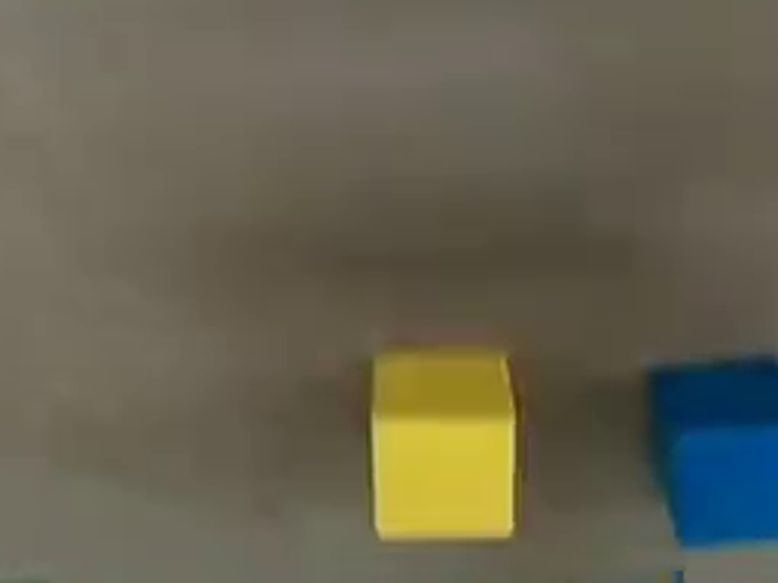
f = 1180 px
**If the photo is rotated 180 degrees, on which side of the small solid dark-blue cube at x=733, y=425 does the yellow cube at x=440, y=404 appear, right or left?**
right

**If the small solid dark-blue cube at x=733, y=425 drifted to the right in the image and the yellow cube at x=440, y=404 didn't move, would the two get closer horizontally?**
no

